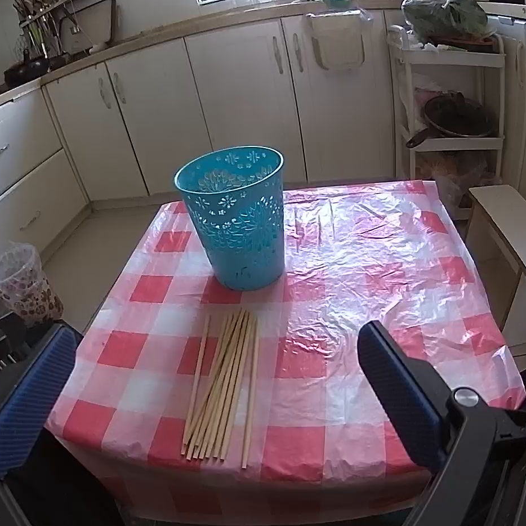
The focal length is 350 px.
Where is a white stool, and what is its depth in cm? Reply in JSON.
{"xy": [506, 226], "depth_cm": 61.7}
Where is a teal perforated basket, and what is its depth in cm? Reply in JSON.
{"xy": [231, 177], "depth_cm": 47.8}
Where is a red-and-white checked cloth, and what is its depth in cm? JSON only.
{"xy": [368, 251], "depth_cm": 45.6}
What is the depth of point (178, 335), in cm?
41.2
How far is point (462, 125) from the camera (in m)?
0.88
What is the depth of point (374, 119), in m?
1.13
